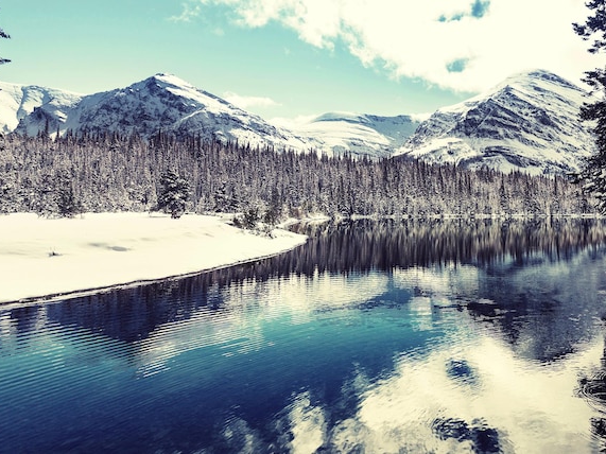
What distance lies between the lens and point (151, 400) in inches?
580

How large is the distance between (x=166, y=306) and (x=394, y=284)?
823 inches

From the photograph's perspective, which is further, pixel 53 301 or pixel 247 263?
pixel 247 263

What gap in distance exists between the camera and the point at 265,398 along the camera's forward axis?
15.0 metres

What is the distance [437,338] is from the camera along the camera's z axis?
22234 millimetres

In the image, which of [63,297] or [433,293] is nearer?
[63,297]

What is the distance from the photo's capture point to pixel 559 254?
205 ft

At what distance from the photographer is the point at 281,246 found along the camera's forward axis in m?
66.8

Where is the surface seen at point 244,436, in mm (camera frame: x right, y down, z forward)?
(-1750, 6280, 12378)

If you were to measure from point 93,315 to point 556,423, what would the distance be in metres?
24.2

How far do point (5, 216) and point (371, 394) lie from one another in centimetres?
7181

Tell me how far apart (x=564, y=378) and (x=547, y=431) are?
4955 millimetres

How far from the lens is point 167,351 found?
19815mm

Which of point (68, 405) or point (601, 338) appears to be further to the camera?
point (601, 338)

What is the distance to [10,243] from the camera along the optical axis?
122ft

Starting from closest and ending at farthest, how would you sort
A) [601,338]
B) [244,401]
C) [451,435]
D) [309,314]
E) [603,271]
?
1. [451,435]
2. [244,401]
3. [601,338]
4. [309,314]
5. [603,271]

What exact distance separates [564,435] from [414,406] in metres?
4.33

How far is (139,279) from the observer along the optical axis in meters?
36.6

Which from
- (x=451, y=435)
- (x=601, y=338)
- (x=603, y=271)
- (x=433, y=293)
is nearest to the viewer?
(x=451, y=435)

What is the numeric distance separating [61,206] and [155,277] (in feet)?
152

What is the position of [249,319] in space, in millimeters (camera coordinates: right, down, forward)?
(-3351, 5863, 26071)

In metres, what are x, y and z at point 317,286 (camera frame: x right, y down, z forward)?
(1.34, 5.45, 37.54)

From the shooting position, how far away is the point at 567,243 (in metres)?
78.0
